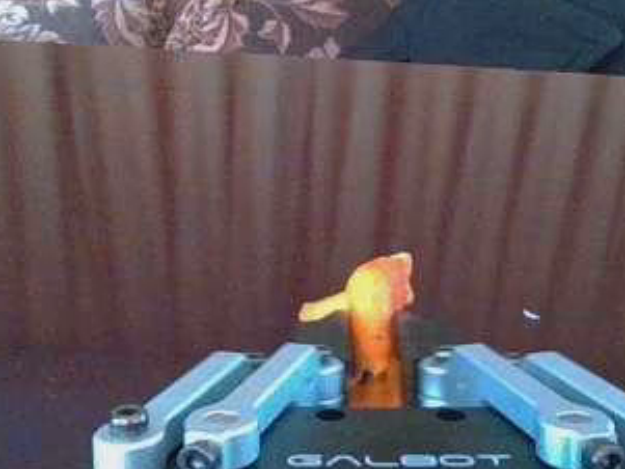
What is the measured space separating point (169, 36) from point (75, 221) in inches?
45.32

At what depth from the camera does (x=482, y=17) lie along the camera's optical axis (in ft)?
3.067

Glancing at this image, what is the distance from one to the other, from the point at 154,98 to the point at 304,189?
0.396ft

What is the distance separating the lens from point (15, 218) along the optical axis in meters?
0.286

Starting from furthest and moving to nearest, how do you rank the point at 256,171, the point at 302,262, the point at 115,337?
the point at 256,171, the point at 302,262, the point at 115,337

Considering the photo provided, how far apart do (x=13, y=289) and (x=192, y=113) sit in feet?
0.512

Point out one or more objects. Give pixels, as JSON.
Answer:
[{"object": "small orange scrap", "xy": [372, 295]}]

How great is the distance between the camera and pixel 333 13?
1332mm

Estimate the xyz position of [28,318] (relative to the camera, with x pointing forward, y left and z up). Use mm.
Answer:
(238, 81, -24)

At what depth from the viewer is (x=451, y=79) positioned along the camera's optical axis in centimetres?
46.1

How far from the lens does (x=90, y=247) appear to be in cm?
27.3

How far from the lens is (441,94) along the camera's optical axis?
1.430 ft

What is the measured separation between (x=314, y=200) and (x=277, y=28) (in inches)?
42.53

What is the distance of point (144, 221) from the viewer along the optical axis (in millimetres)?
290

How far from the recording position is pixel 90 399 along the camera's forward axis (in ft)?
0.693

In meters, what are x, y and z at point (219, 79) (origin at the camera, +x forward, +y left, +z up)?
(0.431, 0.050, 0.083)

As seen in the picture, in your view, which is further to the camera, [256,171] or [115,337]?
[256,171]
